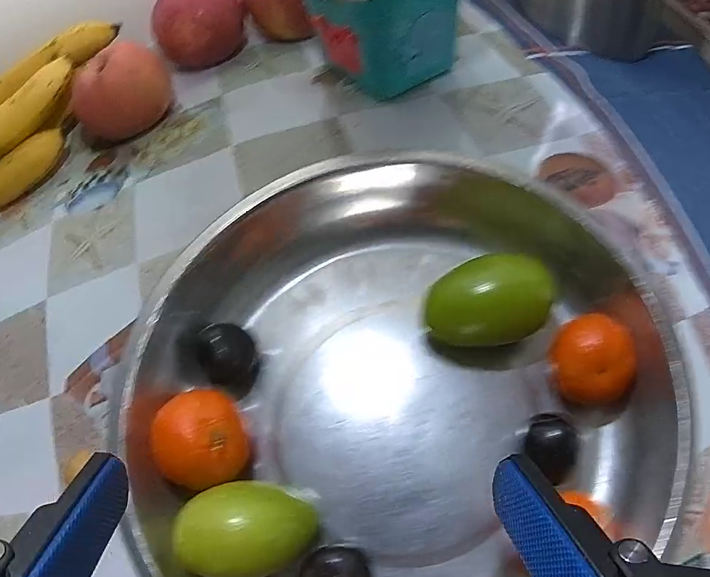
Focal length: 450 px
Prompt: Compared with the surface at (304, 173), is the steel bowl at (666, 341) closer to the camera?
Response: yes

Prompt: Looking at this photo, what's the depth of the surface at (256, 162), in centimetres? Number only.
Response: 24.6

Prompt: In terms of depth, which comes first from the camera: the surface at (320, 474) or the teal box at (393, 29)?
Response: surface at (320, 474)

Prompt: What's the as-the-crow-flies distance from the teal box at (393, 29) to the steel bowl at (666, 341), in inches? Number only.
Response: 7.9

